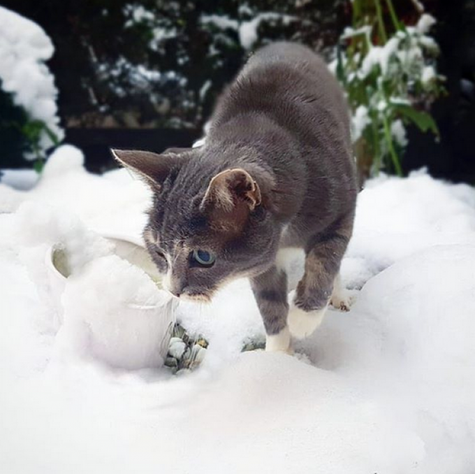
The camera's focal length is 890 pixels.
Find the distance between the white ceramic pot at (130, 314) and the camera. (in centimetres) 99.2cm
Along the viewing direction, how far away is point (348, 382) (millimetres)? 968mm
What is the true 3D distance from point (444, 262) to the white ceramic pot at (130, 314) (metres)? 0.400m
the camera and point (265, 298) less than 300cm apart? Yes
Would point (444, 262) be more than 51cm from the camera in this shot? Yes
